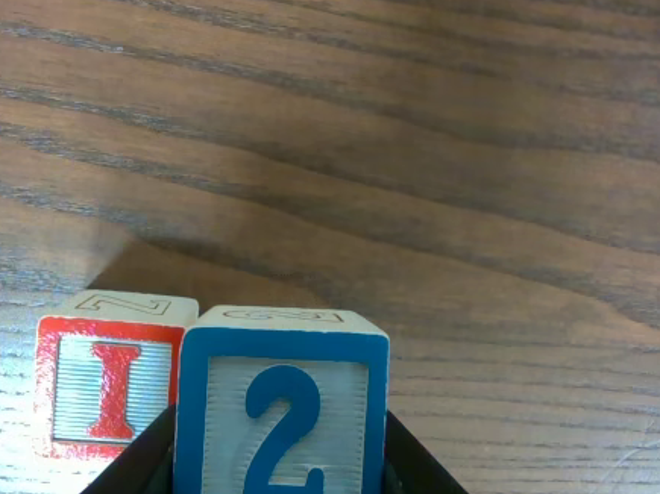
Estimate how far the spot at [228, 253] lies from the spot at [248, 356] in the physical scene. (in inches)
roughly 2.2 inches
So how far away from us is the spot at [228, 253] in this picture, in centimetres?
roughly 12.6 centimetres
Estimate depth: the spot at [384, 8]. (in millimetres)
roughly 129 millimetres
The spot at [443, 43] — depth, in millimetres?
roughly 133 millimetres
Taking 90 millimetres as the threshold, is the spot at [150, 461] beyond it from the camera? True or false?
false
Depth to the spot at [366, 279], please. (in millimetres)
roughly 135 millimetres
